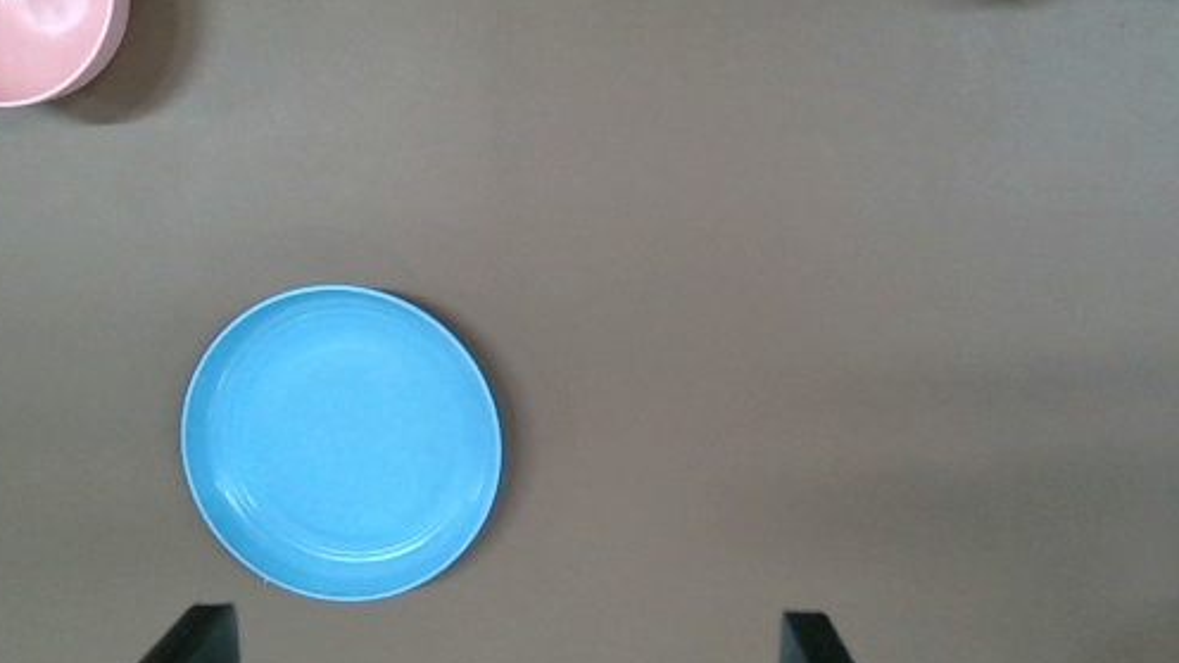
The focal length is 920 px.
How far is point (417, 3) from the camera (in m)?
0.549
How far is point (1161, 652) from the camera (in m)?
0.575
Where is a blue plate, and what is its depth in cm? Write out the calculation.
Position in the image: (343, 447)
Opposite edges: (184, 443), (500, 443)
Apparent span = 500 - 184 = 316 px
Physical span: about 19.7 cm
Distance = focal length * physical span / apparent span = 920 * 19.7 / 316 = 57.4 cm
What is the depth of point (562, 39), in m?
0.548
